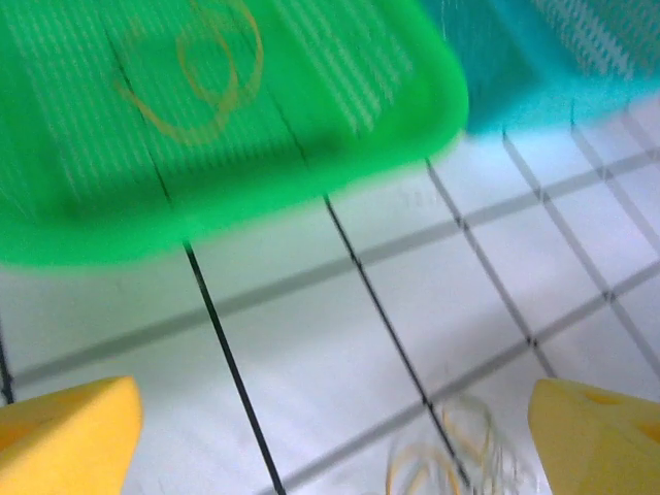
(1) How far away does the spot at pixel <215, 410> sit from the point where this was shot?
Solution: 0.214 metres or so.
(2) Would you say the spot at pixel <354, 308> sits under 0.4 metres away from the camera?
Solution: Yes
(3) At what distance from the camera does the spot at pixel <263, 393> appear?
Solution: It's about 0.224 metres away.
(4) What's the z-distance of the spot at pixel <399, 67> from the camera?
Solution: The spot at pixel <399, 67> sits about 0.257 metres away.
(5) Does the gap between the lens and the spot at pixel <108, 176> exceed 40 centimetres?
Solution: No
